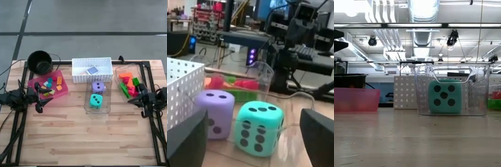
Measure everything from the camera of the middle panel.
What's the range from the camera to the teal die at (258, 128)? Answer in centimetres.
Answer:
36.1
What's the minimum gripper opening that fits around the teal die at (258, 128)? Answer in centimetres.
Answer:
8.4
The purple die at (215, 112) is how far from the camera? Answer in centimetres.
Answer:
39.6
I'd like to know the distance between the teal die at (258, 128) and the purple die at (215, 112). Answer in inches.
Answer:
3.6
